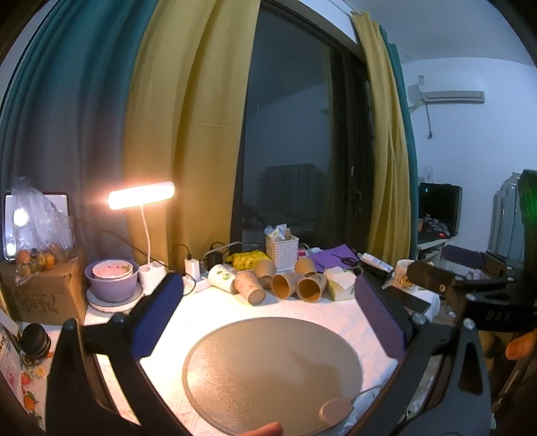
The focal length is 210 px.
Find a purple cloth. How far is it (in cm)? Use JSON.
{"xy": [323, 259], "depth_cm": 75.7}
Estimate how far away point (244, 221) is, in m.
0.799
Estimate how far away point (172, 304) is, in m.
0.095
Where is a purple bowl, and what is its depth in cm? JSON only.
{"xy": [116, 289], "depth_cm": 38.0}
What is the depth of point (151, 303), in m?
0.079
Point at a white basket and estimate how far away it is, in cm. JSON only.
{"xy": [282, 252], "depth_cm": 73.1}
